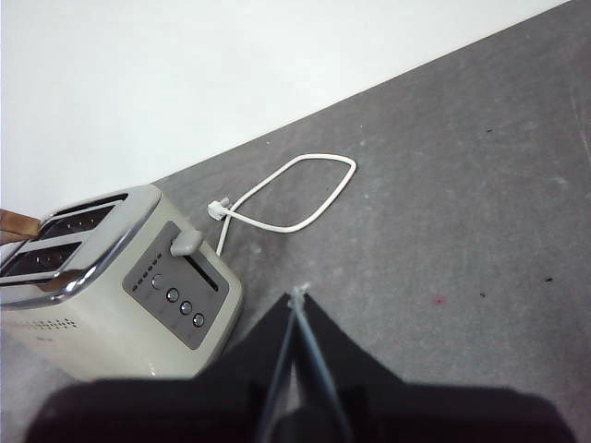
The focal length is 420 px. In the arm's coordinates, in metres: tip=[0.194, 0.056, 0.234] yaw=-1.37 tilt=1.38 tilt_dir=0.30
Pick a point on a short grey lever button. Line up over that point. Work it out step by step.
Short grey lever button: at (186, 243)
Spot straight below the gripper: below the image
Error right in the image ≈ -0.157 m
Error up in the image ≈ 0.215 m
Image right, in the arm's axes = (cos(yaw), sin(yaw)) = (cos(-1.37), sin(-1.37)) = (0.199, -0.980)
Image up, in the arm's axes = (-sin(yaw), cos(yaw)) = (0.980, 0.199)
Move = error right × image right + error up × image up = -0.157 × (0.199, -0.980) + 0.215 × (0.980, 0.199) = (0.179, 0.197) m
Goal = tip + move = (0.194, 0.056) + (0.179, 0.197) = (0.373, 0.253) m
Distance to move = √(0.179² + 0.197²) = 0.266 m
Lined up before the move (within 0.02 m)? 0.266 ≥ 0.02, so no
